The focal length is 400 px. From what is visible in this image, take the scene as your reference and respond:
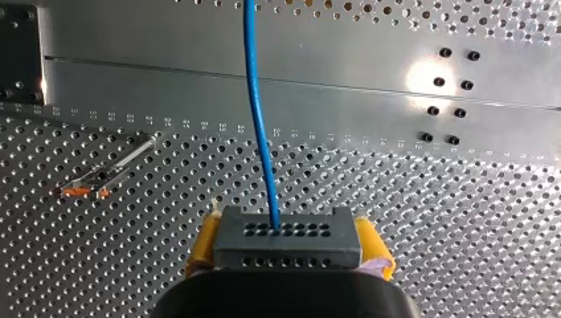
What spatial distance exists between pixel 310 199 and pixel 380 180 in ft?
0.27

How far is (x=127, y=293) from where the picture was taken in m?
0.50

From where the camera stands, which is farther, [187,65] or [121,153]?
[121,153]

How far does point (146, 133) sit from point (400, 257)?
1.093 feet

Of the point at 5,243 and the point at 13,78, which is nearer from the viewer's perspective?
the point at 13,78

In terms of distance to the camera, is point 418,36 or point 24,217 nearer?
point 418,36

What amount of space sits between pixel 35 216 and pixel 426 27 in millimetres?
484

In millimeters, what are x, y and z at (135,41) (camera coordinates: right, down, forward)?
(-151, -132, 412)

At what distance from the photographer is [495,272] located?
0.50 meters

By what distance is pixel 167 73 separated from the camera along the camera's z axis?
422mm

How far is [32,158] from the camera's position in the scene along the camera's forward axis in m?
0.45

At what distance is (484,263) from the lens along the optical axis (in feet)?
1.62

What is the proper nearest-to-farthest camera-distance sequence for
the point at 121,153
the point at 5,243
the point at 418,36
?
the point at 418,36
the point at 121,153
the point at 5,243

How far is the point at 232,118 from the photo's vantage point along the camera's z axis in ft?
1.43

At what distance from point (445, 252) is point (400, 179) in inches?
4.45

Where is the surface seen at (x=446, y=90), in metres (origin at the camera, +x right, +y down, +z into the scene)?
(0.176, -0.085, 0.429)

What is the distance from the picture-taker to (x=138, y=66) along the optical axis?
1.389 feet

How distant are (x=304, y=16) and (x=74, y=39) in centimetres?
23.7

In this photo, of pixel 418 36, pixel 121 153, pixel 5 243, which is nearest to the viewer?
pixel 418 36

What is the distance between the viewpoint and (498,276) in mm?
499

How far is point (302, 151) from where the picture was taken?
1.470 feet

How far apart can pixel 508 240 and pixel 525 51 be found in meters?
0.22

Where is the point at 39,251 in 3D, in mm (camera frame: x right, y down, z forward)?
(-293, 97, 482)
